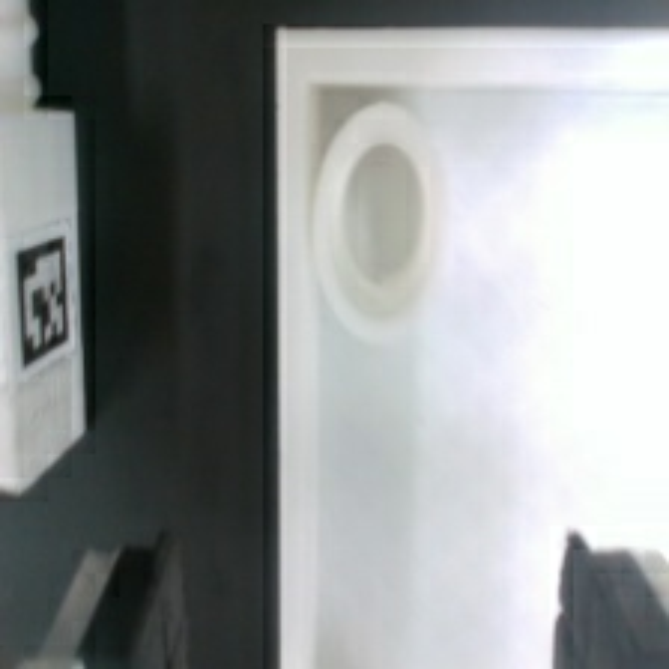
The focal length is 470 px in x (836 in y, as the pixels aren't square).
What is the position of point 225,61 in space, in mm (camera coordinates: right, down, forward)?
(-35, -46, 145)

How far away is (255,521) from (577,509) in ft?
0.343

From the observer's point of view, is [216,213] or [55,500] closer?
[216,213]

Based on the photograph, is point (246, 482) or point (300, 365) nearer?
point (300, 365)

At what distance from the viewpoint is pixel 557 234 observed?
0.450 feet

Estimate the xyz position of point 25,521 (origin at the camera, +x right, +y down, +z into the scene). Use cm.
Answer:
(-11.8, 4.1, 17.8)

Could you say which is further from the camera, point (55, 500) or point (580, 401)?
point (55, 500)

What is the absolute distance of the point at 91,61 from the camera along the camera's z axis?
0.495ft

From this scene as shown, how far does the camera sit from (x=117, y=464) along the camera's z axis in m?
0.169

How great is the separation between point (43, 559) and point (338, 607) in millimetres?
113

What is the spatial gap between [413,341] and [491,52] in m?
0.052

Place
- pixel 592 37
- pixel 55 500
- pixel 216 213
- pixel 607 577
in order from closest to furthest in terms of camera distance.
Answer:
pixel 607 577 < pixel 592 37 < pixel 216 213 < pixel 55 500

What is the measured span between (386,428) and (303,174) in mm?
54

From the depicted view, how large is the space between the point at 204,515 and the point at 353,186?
0.277 feet

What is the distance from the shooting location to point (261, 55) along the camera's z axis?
14.3cm

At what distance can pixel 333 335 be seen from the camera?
0.494 feet

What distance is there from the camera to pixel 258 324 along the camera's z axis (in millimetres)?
155

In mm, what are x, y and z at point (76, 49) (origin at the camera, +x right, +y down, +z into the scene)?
(-84, -50, 151)

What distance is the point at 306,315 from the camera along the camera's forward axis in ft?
0.428

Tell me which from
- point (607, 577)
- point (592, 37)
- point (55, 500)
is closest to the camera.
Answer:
point (607, 577)

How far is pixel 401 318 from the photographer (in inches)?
5.78

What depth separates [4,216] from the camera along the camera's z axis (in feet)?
0.424
